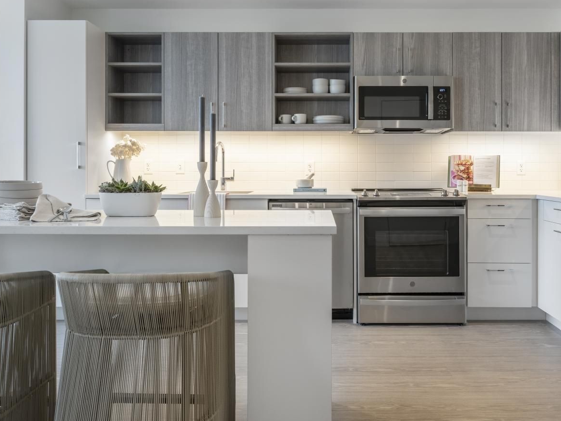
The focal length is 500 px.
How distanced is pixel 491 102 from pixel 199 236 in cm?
281

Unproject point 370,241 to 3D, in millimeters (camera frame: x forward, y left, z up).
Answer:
(3540, -640, -217)

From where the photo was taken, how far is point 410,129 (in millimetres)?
3773

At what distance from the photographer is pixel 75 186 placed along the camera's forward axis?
151 inches

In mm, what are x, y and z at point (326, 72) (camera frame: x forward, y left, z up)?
(4146, -386, 1150)

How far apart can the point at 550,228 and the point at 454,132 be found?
117 centimetres

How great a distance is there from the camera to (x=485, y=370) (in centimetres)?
264

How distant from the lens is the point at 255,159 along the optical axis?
4249mm

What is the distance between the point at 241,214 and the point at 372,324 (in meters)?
1.83

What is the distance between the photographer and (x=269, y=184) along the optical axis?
4254 millimetres

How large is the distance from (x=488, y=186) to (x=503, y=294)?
0.79 meters

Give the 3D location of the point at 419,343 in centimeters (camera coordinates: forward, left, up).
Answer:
(312, -88, -84)

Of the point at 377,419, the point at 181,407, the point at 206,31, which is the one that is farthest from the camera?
the point at 206,31

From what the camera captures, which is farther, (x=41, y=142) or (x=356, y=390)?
(x=41, y=142)

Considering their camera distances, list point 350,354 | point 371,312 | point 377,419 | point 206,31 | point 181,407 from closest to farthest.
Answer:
point 181,407
point 377,419
point 350,354
point 371,312
point 206,31

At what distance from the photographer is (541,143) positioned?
3.99m

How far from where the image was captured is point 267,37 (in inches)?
153

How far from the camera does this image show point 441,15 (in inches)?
157

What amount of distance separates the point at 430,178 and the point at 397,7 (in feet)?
4.65

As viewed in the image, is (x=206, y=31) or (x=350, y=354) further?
(x=206, y=31)

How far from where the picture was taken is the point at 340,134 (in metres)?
4.16

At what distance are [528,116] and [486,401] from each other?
2369 millimetres

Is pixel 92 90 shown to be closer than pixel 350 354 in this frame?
No
